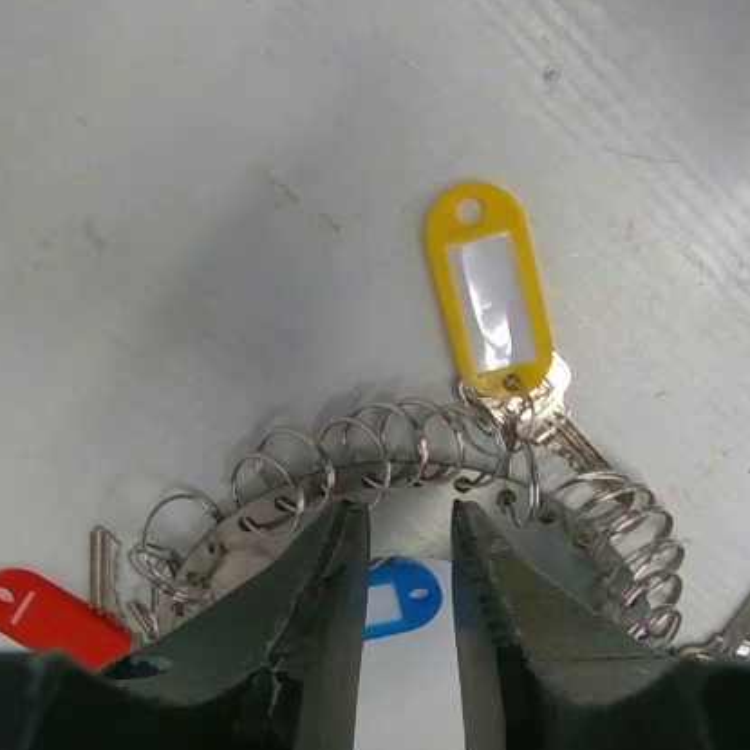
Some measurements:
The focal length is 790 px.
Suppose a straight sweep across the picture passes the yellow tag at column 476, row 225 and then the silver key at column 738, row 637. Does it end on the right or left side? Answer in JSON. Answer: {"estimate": "right"}
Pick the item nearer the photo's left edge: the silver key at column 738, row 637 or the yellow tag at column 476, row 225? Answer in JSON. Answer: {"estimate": "the yellow tag"}
